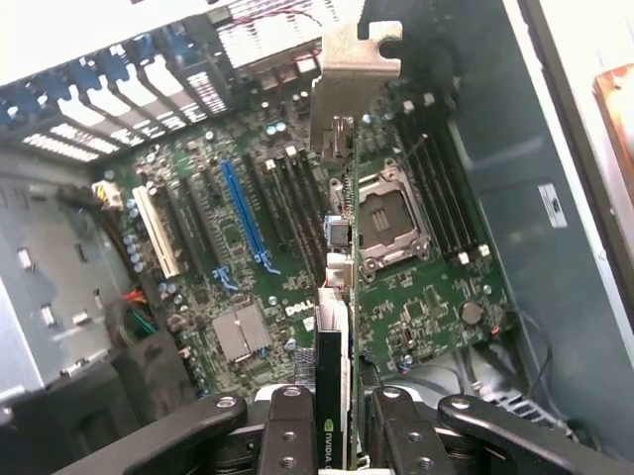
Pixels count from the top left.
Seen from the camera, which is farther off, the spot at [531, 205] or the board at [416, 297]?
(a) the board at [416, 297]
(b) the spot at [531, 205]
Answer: a
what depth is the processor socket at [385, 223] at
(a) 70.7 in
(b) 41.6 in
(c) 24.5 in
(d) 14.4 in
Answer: d
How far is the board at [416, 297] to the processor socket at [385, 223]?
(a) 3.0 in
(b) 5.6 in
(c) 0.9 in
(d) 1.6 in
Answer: a
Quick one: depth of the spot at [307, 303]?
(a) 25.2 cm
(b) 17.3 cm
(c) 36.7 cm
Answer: c
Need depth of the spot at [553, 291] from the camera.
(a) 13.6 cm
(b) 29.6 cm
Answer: b
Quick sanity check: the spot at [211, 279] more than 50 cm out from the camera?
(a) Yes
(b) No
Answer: b
